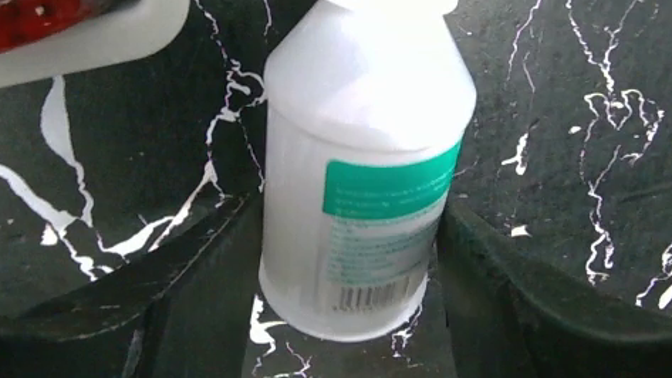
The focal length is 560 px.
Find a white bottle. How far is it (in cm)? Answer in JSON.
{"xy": [368, 83], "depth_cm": 10.5}
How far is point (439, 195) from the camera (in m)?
0.124
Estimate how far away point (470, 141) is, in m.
0.169
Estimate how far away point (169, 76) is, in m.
0.136
